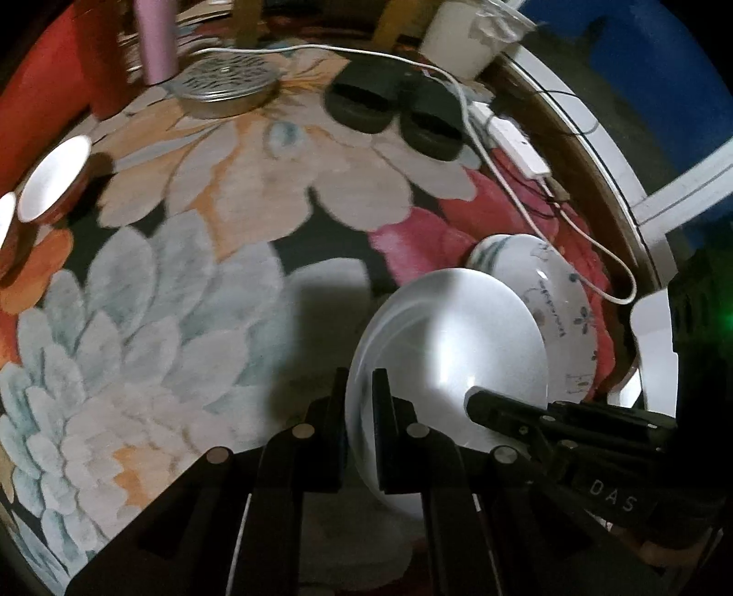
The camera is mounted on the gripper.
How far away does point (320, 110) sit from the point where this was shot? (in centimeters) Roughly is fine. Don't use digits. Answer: thirty centimetres
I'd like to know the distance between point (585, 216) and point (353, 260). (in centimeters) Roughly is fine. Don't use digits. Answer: fifty-six centimetres
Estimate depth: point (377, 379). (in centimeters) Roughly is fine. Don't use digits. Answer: eleven centimetres
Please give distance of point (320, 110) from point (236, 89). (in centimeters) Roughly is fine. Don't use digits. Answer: eleven centimetres
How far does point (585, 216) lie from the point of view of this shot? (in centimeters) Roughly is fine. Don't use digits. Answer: forty-six centimetres
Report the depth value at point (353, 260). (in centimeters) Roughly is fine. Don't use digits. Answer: twenty-five centimetres
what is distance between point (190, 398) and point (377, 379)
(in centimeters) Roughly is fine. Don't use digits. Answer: fifteen centimetres
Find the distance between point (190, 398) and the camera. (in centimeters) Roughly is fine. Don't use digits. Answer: seventeen centimetres
